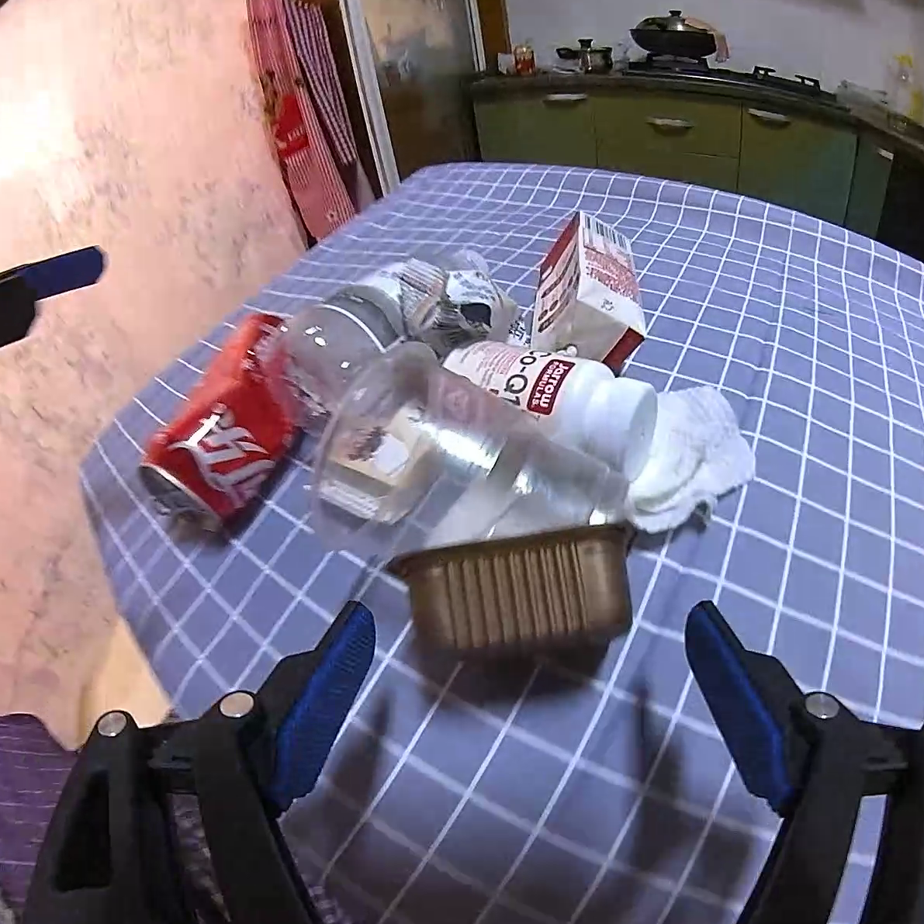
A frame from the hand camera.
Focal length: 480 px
Does the brown container have a width larger than 2 inches?
[A] No [B] Yes
=> [A] No
How far does the brown container extend at its longest?
[A] 1.5 inches [B] 3.2 inches [C] 2.2 inches
=> [C] 2.2 inches
Please estimate how far the red can located at 208,463 lies from the brown container located at 544,593.
[A] 49.4 inches [B] 12.9 inches [C] 25.3 inches [D] 6.6 inches
=> [D] 6.6 inches
Tell me the distance from the camera to the red can.
[A] 7.2 inches [B] 14.4 inches
=> [A] 7.2 inches
